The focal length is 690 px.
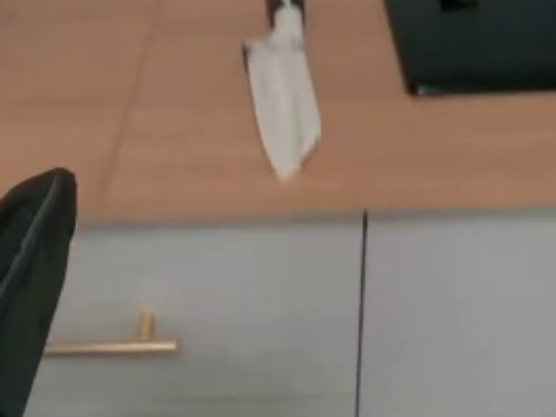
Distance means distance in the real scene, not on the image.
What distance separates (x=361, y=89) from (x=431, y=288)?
142mm

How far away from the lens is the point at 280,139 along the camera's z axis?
1.343 ft

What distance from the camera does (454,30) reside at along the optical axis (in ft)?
1.68

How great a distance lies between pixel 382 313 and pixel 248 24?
0.25 m

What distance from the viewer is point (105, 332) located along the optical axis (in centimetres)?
49.2

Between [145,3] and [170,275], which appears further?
[145,3]

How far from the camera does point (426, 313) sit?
483 millimetres

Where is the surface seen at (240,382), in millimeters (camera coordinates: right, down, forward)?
(-30, 139, 547)

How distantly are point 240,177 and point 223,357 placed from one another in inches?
7.08

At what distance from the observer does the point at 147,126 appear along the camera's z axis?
1.448 feet

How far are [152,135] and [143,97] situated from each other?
4.5 centimetres

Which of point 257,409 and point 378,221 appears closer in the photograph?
point 378,221

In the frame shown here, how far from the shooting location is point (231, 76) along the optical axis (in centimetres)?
48.3

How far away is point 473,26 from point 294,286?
24.1cm

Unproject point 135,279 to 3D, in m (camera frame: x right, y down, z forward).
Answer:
(-0.093, 0.047, 0.449)

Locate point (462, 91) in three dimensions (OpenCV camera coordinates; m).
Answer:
(0.122, -0.077, 0.452)

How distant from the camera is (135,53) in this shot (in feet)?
1.69

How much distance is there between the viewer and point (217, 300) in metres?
0.47

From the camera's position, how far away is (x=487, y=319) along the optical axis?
0.49 metres

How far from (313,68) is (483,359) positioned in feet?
0.84
